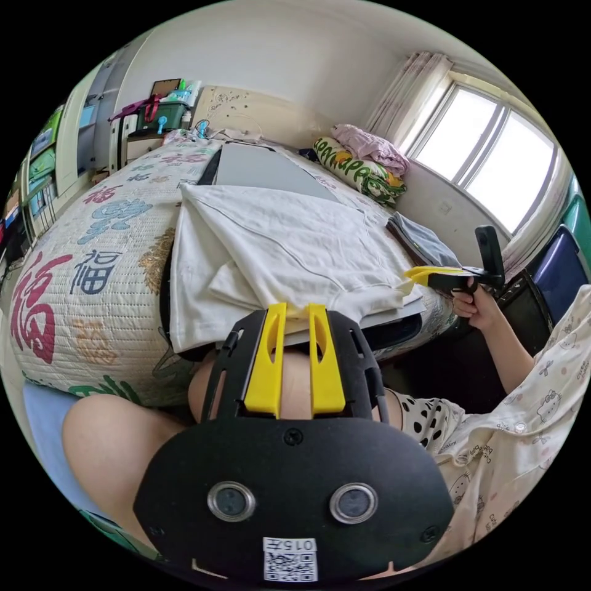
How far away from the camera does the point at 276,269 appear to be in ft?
0.923

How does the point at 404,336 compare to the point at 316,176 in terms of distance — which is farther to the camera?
the point at 316,176

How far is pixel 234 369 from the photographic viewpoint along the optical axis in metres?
0.074

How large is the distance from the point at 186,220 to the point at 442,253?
100.9 centimetres

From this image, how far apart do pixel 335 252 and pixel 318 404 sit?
1.139ft

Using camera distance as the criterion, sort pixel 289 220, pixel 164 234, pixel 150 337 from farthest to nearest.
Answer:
pixel 289 220, pixel 164 234, pixel 150 337

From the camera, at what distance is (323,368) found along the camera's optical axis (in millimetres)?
76

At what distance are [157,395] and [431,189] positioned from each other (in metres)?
2.507

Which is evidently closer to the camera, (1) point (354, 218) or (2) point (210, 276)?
(2) point (210, 276)

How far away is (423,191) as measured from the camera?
1402 mm

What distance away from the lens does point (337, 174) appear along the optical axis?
62.84 inches

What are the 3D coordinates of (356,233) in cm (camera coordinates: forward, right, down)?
(47.8, 17.8, -20.6)

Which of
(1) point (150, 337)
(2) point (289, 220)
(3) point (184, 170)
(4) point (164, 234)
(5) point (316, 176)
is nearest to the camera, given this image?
(1) point (150, 337)

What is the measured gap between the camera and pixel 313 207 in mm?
468

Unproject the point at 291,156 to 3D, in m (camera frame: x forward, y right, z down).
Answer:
(1.547, -0.065, -1.642)

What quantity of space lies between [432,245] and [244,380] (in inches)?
40.34

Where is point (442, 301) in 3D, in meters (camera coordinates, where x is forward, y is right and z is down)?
(0.658, 0.699, 0.001)

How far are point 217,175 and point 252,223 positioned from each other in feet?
1.306

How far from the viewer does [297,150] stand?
1992 mm

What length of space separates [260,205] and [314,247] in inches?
7.04

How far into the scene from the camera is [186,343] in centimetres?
18.4

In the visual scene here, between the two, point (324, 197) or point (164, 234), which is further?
point (324, 197)

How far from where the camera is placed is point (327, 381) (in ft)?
0.229
